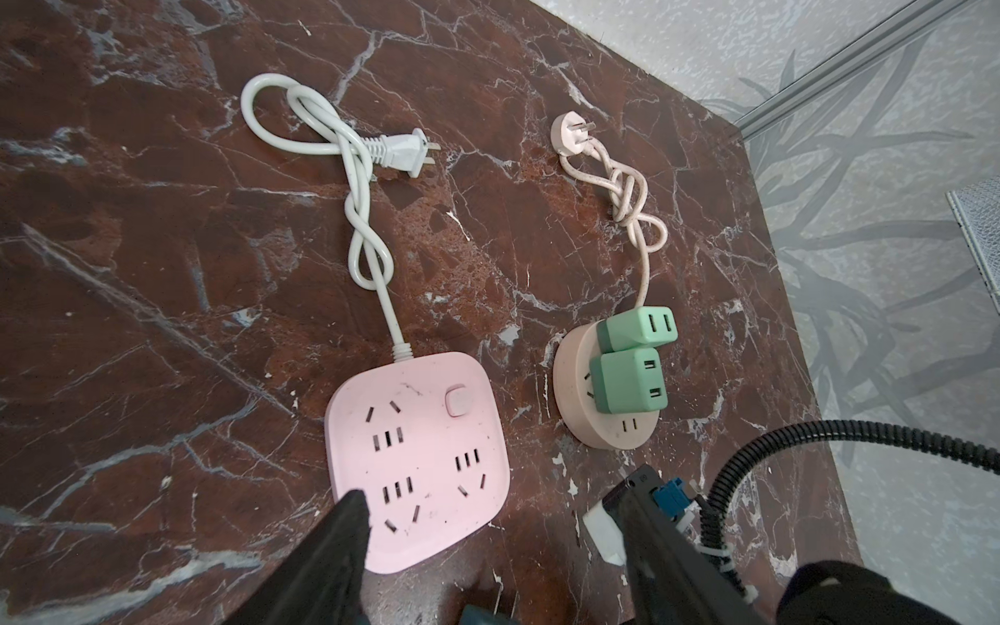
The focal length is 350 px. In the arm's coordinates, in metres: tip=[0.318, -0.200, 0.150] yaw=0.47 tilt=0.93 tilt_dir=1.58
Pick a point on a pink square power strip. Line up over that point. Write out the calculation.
Pink square power strip: at (414, 435)
Going straight down, the gripper lands at: (386, 480)
Offset right in the picture ≈ 0.013 m
Offset up in the picture ≈ 0.021 m
Picture right, in the arm's axes = (cos(yaw), sin(yaw)) = (cos(0.47), sin(0.47)) = (0.892, 0.453)
Picture up, in the arm's axes = (-sin(yaw), cos(yaw)) = (-0.453, 0.892)
Move = offset right * picture right + offset up * picture up = 0.013 * (0.892, 0.453) + 0.021 * (-0.453, 0.892) = (0.002, 0.025) m
Target = tip + move = (0.318, -0.200) + (0.002, 0.025) = (0.320, -0.175) m
Distance to move = sqrt(0.002^2 + 0.025^2) = 0.025 m
Already lined up (within 0.02 m)? 0.025 >= 0.02, so no
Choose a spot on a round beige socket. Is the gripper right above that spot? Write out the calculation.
Round beige socket: at (602, 430)
Going straight down, the gripper lands at: (386, 480)
Offset right in the picture ≈ 0.161 m
Offset up in the picture ≈ 0.025 m
Picture right, in the arm's axes = (cos(yaw), sin(yaw)) = (cos(0.47), sin(0.47)) = (0.892, 0.453)
Picture up, in the arm's axes = (-sin(yaw), cos(yaw)) = (-0.453, 0.892)
Move = offset right * picture right + offset up * picture up = 0.161 * (0.892, 0.453) + 0.025 * (-0.453, 0.892) = (0.132, 0.095) m
Target = tip + move = (0.318, -0.200) + (0.132, 0.095) = (0.450, -0.105) m
Distance to move = sqrt(0.132^2 + 0.095^2) = 0.163 m
Lined up (within 0.02 m)? 0.163 >= 0.02, so no
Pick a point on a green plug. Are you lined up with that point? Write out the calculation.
Green plug: at (626, 374)
Going straight down, the gripper lands at: (386, 480)
Offset right in the picture ≈ 0.152 m
Offset up in the picture ≈ 0.059 m
Picture right, in the arm's axes = (cos(yaw), sin(yaw)) = (cos(0.47), sin(0.47)) = (0.892, 0.453)
Picture up, in the arm's axes = (-sin(yaw), cos(yaw)) = (-0.453, 0.892)
Move = offset right * picture right + offset up * picture up = 0.152 * (0.892, 0.453) + 0.059 * (-0.453, 0.892) = (0.109, 0.121) m
Target = tip + move = (0.318, -0.200) + (0.109, 0.121) = (0.427, -0.079) m
Distance to move = sqrt(0.109^2 + 0.121^2) = 0.163 m
Lined up (within 0.02 m)? 0.163 >= 0.02, so no
